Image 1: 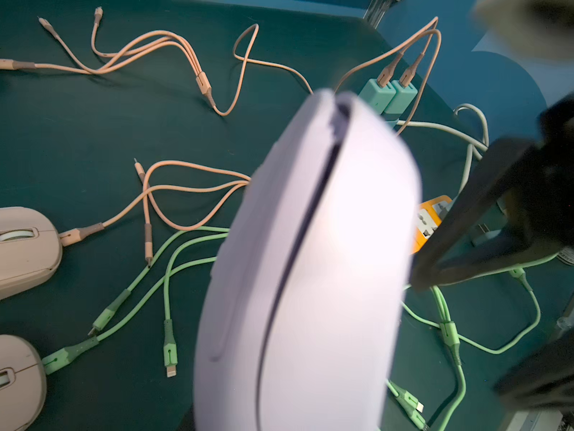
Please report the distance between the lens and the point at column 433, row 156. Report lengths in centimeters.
46
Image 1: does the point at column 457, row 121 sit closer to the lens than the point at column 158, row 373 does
no
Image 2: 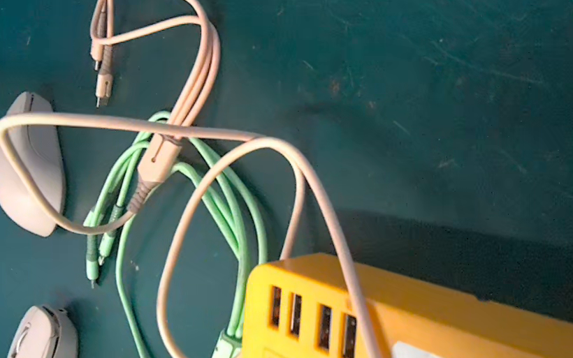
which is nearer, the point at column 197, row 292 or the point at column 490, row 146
point at column 490, row 146
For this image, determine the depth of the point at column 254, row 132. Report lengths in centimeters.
22
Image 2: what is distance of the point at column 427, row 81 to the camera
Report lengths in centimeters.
16
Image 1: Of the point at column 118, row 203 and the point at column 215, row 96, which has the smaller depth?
point at column 118, row 203
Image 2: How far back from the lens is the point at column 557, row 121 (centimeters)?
13
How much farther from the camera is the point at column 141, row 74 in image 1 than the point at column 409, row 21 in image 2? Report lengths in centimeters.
14
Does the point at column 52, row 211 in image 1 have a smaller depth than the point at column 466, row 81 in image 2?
no
